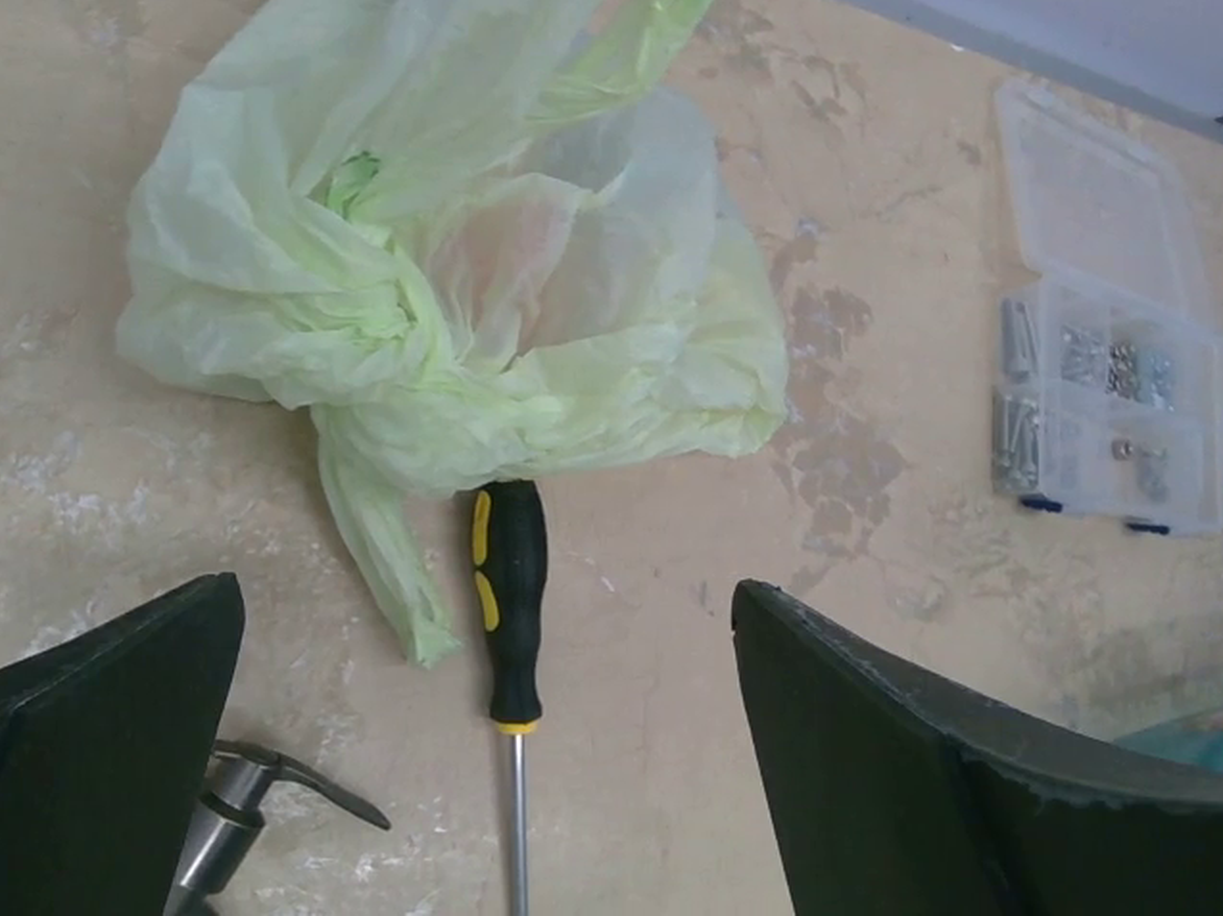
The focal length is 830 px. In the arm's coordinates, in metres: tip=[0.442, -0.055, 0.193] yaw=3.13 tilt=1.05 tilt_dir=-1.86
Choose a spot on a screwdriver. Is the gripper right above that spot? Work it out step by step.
Screwdriver: pixel (505, 532)
Where the gripper would land: (295, 591)
Error right in the picture ~ 0.074 m
Error up in the picture ~ 0.023 m
Picture right, in the arm's axes = (cos(yaw), sin(yaw)) = (cos(3.13), sin(3.13)) = (-1.000, 0.012)
Picture up, in the arm's axes = (-sin(yaw), cos(yaw)) = (-0.012, -1.000)
Move = error right * picture right + error up * picture up = 0.074 * (-1.000, 0.012) + 0.023 * (-0.012, -1.000) = (-0.074, -0.022) m
New position = tip + move = (0.442, -0.055) + (-0.074, -0.022) = (0.368, -0.077) m
Distance to move = sqrt((-0.074)**2 + (-0.022)**2) = 0.077 m
Lined up (within 0.02 m)? 0.077 >= 0.02, so no
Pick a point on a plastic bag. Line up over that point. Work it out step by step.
Plastic bag: pixel (444, 254)
Where the gripper would land: (295, 591)
Error right in the picture ~ 0.028 m
Error up in the picture ~ 0.106 m
Picture right, in the arm's axes = (cos(yaw), sin(yaw)) = (cos(3.13), sin(3.13)) = (-1.000, 0.012)
Picture up, in the arm's axes = (-sin(yaw), cos(yaw)) = (-0.012, -1.000)
Move = error right * picture right + error up * picture up = 0.028 * (-1.000, 0.012) + 0.106 * (-0.012, -1.000) = (-0.029, -0.106) m
New position = tip + move = (0.442, -0.055) + (-0.029, -0.106) = (0.413, -0.161) m
Distance to move = sqrt((-0.029)**2 + (-0.106)**2) = 0.110 m
Lined up to begin with (within 0.02 m)? 0.110 >= 0.02, so no
